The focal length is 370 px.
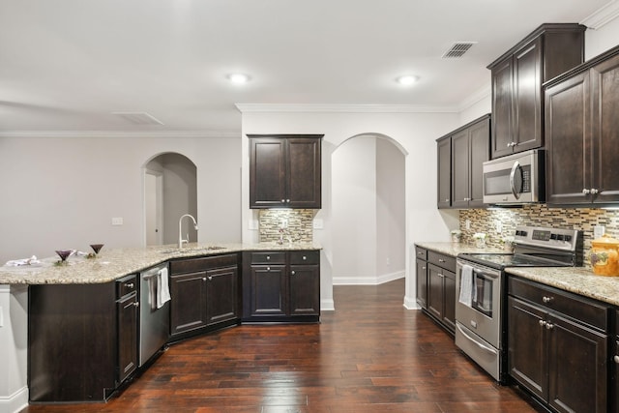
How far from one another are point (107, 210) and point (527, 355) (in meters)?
6.48

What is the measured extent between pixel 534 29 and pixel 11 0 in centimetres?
372

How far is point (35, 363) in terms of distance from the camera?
2574 mm

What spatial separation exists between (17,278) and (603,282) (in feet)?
12.3

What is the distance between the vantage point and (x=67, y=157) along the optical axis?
21.0 ft

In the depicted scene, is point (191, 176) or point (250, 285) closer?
point (250, 285)

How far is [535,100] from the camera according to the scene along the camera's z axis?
2812 mm

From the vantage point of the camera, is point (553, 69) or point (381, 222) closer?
point (553, 69)

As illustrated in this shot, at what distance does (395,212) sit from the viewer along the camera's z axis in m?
6.75

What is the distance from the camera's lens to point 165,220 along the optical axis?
7.85 metres

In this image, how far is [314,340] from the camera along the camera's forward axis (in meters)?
3.73

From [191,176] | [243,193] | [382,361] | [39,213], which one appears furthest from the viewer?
[191,176]

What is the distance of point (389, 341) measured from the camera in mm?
3678

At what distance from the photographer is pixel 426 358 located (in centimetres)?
329

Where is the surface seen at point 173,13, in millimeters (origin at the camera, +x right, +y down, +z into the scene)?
(-947, -1348, 2549)

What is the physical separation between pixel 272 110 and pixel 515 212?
10.2 feet

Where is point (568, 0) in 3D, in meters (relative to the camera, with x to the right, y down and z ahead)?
(1.72, -1.37, 2.43)

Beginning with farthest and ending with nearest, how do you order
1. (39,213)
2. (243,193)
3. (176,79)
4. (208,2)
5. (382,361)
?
1. (39,213)
2. (243,193)
3. (176,79)
4. (382,361)
5. (208,2)

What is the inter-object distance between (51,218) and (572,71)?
7.45 metres

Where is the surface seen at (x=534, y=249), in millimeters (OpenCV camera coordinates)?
(2015, 381, 3279)

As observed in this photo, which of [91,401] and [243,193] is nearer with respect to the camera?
[91,401]

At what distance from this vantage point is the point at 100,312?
8.59 feet

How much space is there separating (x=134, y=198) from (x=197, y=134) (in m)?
1.58
